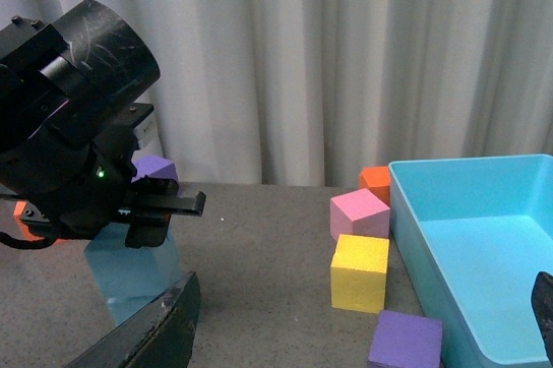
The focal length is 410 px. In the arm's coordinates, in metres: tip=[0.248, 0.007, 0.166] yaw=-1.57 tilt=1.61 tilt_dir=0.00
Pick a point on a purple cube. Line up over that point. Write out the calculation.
Purple cube: pixel (406, 362)
Where the gripper would land: below the image
Gap right in the image ≈ 0.052 m
Gap up in the image ≈ 0.147 m
Image right, in the arm's axes = (cos(yaw), sin(yaw)) = (cos(-1.57), sin(-1.57)) = (0.001, -1.000)
Image up, in the arm's axes = (-sin(yaw), cos(yaw)) = (1.000, 0.001)
Move = gap right · image right + gap up · image up = 0.052 · (0.001, -1.000) + 0.147 · (1.000, 0.001) = (0.147, -0.052) m
Target = tip + move = (0.248, 0.007) + (0.147, -0.052) = (0.395, -0.045) m
Length of the move = √(0.147² + (-0.052)²) = 0.156 m
Lined up before moving (within 0.02 m)? 0.156 ≥ 0.02, so no
